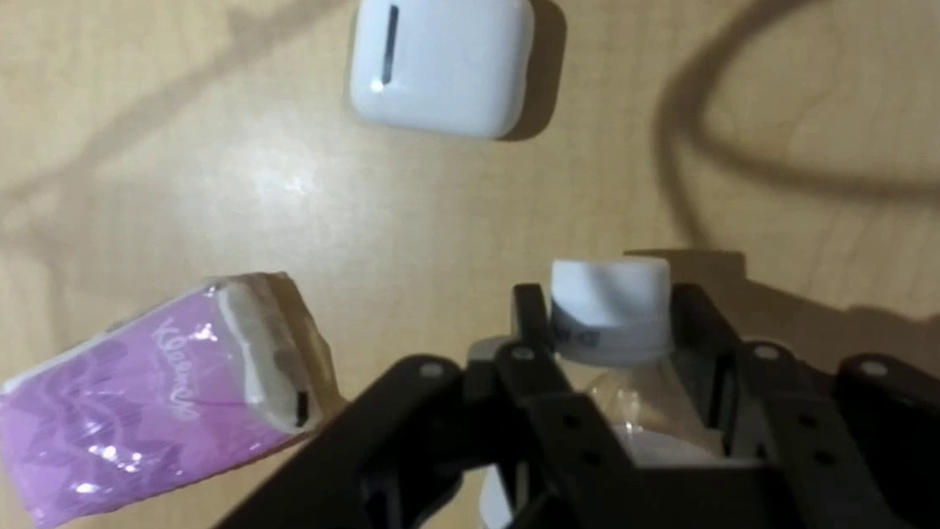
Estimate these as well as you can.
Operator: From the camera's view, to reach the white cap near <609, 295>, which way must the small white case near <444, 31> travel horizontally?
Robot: right
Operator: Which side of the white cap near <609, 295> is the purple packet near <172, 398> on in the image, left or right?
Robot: left
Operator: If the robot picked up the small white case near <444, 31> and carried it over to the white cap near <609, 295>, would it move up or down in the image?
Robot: down
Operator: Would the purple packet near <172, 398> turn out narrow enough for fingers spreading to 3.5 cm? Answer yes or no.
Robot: no
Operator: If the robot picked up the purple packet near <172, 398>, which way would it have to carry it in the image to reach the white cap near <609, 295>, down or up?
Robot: up
